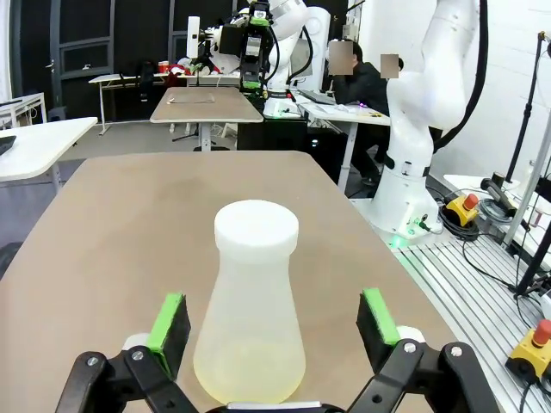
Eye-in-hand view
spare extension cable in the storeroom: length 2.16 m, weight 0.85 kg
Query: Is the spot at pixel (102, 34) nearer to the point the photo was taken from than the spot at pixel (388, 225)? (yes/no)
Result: no
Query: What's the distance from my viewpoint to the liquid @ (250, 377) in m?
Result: about 0.21 metres
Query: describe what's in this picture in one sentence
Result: A wrist camera view of a lab shows a capped, flask-shaped bottle on a brown tabletop between two black and green gripper fingers, with white robot arms and people at desks behind.
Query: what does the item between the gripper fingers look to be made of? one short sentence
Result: It looks like translucent plastic.
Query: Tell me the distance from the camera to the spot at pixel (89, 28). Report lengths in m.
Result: about 3.25 metres
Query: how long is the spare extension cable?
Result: 2.16 m
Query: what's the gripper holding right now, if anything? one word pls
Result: Nothing
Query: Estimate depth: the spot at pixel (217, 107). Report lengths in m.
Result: about 1.81 metres
